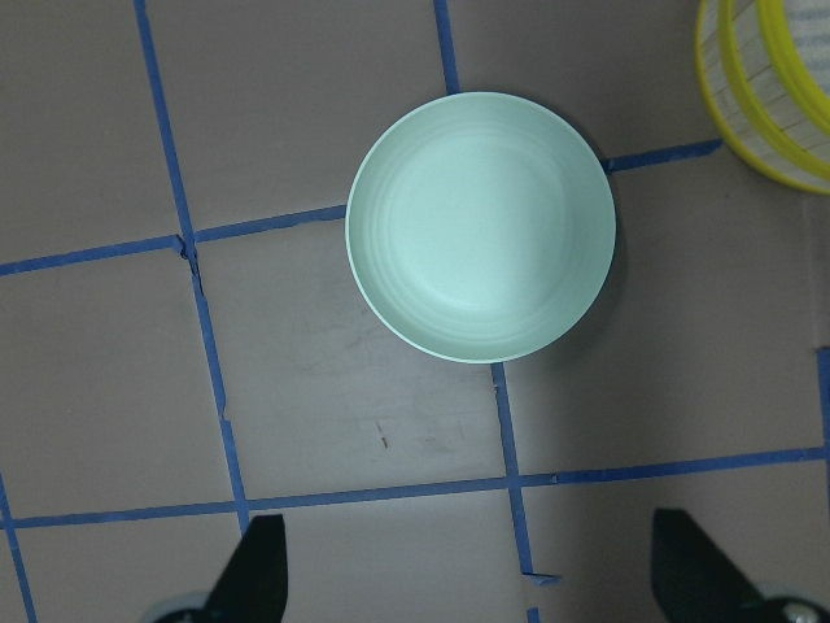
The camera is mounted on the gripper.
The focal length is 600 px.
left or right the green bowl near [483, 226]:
right
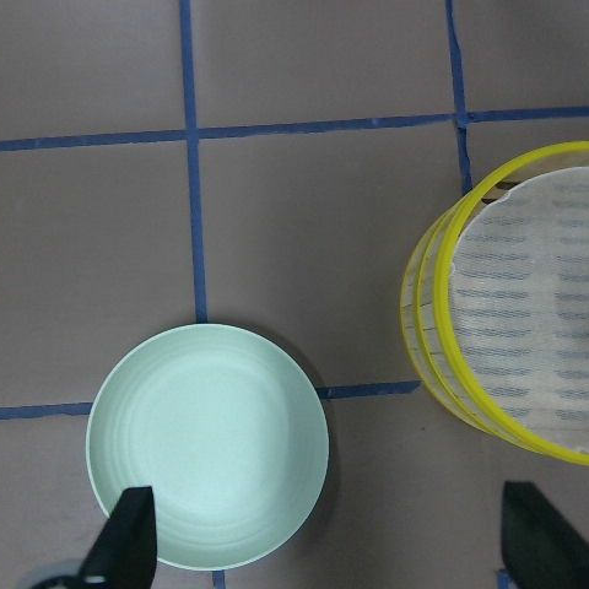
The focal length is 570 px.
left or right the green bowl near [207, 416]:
left
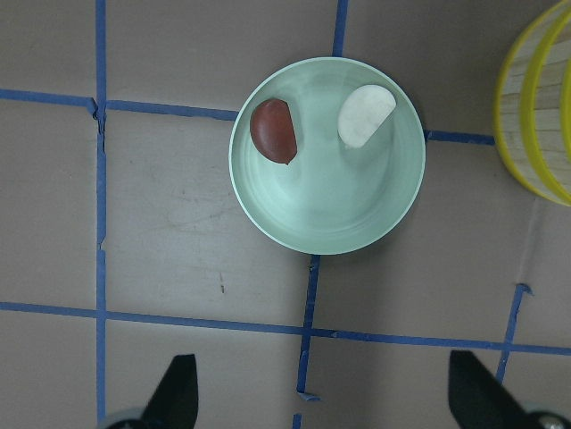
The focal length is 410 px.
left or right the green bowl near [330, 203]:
right
